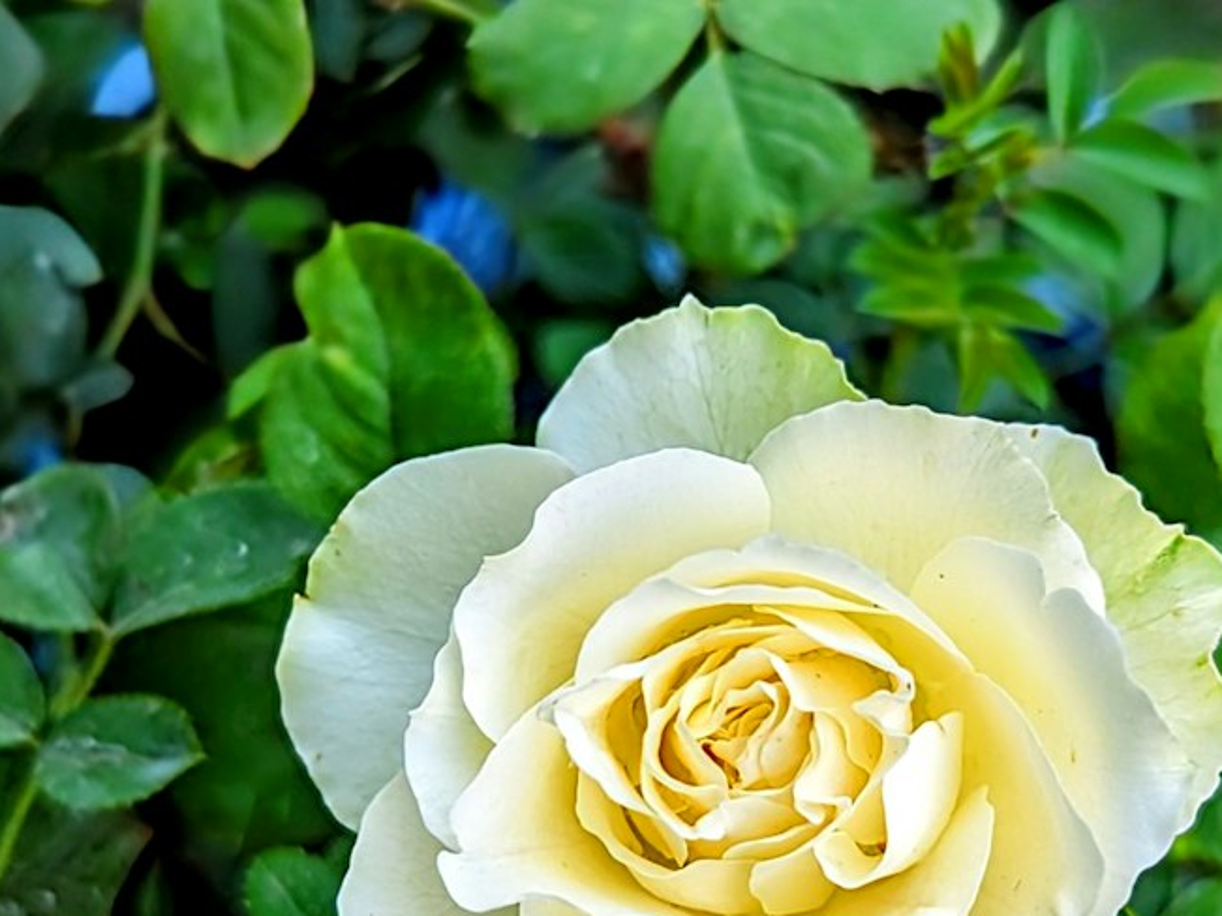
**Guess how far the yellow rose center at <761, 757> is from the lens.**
around 28 centimetres

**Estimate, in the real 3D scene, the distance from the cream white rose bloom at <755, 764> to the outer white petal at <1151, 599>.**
around 4 centimetres

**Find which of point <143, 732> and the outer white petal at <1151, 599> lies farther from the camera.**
point <143, 732>

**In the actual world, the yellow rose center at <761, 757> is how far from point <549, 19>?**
around 16 centimetres

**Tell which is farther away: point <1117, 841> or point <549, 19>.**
point <549, 19>

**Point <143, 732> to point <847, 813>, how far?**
around 11 centimetres

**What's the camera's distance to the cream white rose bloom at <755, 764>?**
around 28 centimetres

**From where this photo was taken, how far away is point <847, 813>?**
around 28 centimetres

